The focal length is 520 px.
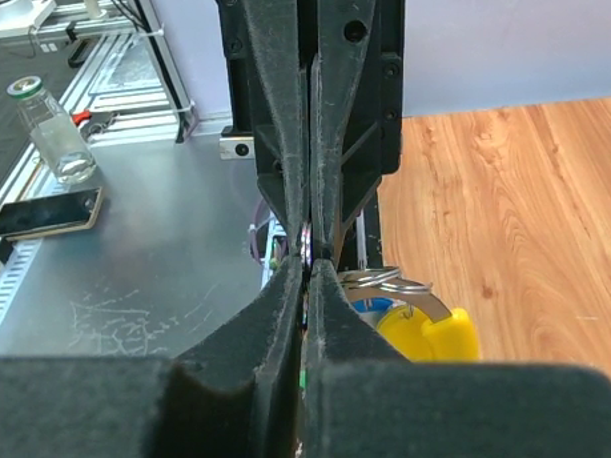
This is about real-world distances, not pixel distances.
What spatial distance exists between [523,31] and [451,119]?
0.171 meters

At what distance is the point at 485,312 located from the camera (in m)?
0.567

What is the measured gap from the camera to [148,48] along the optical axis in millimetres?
798

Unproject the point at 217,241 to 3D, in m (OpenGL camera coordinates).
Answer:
(-0.118, -0.016, -0.708)

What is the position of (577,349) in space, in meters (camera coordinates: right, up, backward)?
(0.278, -0.123, -0.520)

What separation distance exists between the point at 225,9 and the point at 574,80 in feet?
2.622

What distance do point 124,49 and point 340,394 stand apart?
1.257 meters

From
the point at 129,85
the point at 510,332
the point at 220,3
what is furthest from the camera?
the point at 129,85

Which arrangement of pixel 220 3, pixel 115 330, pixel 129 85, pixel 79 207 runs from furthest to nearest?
pixel 129 85 > pixel 79 207 > pixel 115 330 > pixel 220 3

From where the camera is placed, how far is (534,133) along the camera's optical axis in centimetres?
74.5

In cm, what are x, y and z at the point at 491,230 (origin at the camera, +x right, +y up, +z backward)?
(23.4, -0.2, -63.9)

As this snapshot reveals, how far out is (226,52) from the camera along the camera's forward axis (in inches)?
8.01

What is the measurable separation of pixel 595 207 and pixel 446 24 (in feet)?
1.139

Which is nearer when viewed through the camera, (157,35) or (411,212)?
(411,212)

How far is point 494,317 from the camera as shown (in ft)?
1.837

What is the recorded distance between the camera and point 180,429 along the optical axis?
37 millimetres

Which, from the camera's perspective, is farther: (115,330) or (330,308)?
(115,330)

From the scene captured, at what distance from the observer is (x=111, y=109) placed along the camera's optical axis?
3.234ft

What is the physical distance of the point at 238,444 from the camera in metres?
0.053

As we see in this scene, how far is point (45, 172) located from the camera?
876 mm

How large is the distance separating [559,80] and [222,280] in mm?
625

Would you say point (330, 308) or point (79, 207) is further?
point (79, 207)

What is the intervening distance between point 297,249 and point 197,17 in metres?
0.723
